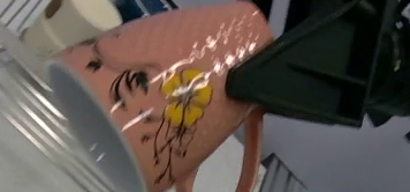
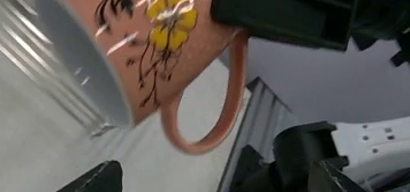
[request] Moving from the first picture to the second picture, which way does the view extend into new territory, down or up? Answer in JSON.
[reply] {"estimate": "down"}
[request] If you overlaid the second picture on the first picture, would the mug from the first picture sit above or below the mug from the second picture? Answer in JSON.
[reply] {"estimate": "below"}
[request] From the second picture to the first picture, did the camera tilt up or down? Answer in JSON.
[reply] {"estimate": "up"}
